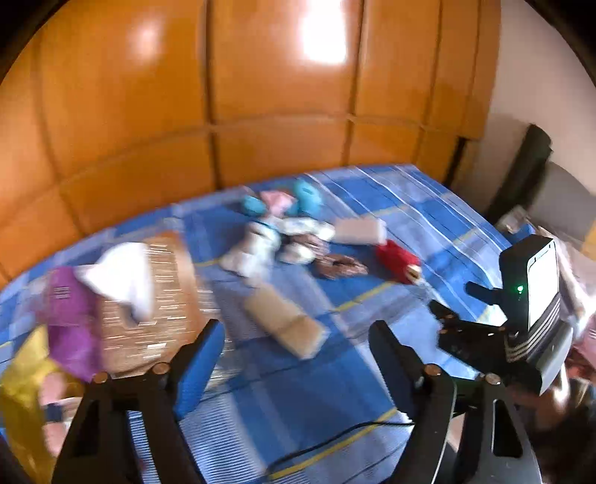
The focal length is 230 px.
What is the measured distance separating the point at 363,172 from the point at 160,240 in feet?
1.926

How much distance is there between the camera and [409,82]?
1.703ft

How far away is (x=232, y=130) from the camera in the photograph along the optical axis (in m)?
0.442

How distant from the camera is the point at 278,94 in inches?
16.65

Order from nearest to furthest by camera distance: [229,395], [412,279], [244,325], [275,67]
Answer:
[229,395], [244,325], [412,279], [275,67]

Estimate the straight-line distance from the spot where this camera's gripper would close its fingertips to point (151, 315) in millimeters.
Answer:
130

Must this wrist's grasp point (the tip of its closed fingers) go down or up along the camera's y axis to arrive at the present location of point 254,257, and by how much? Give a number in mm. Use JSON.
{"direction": "up", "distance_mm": 38}

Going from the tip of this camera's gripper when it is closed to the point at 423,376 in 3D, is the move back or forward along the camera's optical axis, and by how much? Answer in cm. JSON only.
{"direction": "back", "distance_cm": 6.3}

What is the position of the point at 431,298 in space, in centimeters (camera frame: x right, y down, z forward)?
(21.9, 6.3, 32.2)

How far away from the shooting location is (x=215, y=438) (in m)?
0.175

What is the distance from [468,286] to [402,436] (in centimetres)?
20.5

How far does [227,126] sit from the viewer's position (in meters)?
0.429

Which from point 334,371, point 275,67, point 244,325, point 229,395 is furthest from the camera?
point 275,67

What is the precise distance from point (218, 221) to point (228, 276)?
142 millimetres

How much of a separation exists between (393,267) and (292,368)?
22.4 cm

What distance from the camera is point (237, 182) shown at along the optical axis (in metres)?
0.545

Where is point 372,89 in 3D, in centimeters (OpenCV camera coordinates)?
(22.2, -49.8, 50.4)

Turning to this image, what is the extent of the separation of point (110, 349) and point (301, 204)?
38.4 centimetres

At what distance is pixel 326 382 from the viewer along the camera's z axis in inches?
9.17

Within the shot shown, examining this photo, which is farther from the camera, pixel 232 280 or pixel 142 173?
pixel 142 173

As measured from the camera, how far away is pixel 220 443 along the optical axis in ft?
0.563

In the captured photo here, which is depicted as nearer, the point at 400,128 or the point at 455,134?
the point at 400,128

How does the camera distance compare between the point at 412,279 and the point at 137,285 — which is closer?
the point at 137,285

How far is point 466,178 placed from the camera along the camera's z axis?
1076 mm

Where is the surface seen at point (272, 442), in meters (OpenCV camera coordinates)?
(-0.024, 0.187, 0.180)

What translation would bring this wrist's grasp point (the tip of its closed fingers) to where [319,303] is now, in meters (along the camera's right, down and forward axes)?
(0.032, 0.025, 0.184)

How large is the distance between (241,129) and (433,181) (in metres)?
0.647
